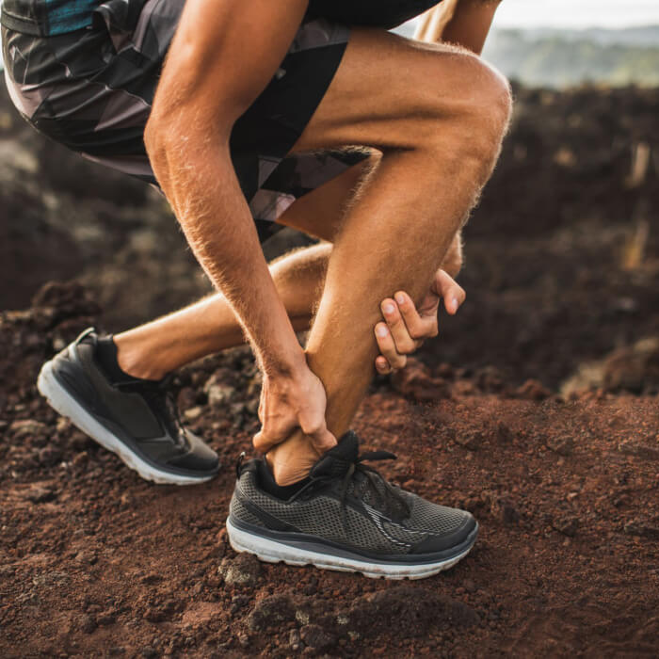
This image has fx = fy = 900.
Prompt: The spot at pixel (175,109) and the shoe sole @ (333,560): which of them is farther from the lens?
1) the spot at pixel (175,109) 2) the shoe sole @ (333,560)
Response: 2

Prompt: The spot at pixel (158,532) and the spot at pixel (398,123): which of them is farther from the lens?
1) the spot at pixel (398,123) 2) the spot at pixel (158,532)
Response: 2

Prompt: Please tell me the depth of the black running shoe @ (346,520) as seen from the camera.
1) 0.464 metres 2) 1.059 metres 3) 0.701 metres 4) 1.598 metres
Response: 2

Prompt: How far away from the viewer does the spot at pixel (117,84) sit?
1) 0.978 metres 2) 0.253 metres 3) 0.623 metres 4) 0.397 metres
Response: 1

